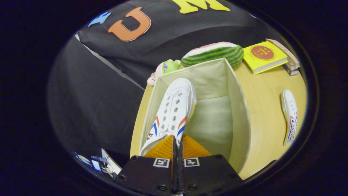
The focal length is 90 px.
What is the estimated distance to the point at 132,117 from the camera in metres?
0.797

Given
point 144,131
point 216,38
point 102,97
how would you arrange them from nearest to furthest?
point 144,131
point 216,38
point 102,97

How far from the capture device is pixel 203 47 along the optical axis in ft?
0.919

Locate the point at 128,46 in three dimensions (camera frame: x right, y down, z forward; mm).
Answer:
(-367, -461, 474)

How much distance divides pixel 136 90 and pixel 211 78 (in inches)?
32.59

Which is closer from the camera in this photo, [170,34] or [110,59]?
[170,34]

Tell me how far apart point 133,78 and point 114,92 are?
260 mm

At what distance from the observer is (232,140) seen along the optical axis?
0.597 ft

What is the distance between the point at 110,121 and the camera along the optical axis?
1.968 ft

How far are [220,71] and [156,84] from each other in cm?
17.2

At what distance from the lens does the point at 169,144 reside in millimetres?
104

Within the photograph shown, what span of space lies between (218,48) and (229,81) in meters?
0.162

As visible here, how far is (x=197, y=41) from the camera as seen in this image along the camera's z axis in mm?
422

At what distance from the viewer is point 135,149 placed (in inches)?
14.52

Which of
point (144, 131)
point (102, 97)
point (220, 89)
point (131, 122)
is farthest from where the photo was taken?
point (131, 122)

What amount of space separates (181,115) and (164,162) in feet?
0.278

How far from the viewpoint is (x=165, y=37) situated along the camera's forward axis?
0.423 m

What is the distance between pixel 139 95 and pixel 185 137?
34.61 inches

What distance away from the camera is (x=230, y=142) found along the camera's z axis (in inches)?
7.22

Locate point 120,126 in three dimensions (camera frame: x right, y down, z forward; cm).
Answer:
(-54.1, 30.6, 66.9)

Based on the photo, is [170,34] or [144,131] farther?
[170,34]

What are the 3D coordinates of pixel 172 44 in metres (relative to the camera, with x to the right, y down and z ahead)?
(-0.028, -0.413, 0.466)
